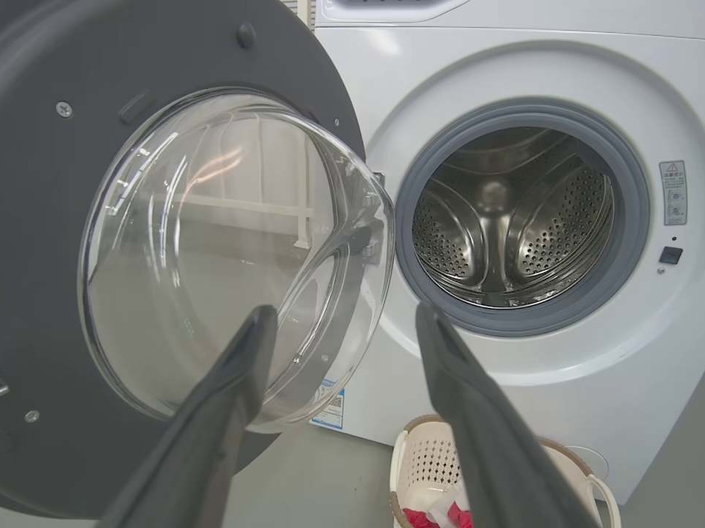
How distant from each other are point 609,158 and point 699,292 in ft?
0.685

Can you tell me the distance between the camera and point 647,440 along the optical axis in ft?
1.681

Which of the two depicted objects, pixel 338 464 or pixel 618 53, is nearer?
pixel 618 53

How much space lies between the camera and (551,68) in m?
0.438

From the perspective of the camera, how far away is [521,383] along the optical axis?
22.36 inches

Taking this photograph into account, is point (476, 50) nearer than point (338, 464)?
Yes

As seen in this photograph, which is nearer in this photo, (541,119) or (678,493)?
(541,119)

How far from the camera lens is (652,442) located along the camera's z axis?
509mm

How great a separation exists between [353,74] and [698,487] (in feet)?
3.375

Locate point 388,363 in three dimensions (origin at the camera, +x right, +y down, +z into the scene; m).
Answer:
(0.067, 0.185, 0.655)

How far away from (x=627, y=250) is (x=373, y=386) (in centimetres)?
46.6

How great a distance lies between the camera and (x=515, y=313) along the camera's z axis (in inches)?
21.92

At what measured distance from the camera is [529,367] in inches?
22.53

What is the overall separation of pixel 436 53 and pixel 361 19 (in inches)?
4.36

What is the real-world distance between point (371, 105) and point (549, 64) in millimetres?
223

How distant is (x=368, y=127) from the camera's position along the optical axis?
507 millimetres

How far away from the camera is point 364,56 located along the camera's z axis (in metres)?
0.494

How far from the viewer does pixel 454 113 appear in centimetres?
49.0

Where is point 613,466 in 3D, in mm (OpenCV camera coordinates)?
(420, 326, 548)

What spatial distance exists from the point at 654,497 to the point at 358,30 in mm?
973

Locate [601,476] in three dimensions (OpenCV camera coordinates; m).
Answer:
(0.411, 0.350, 0.561)
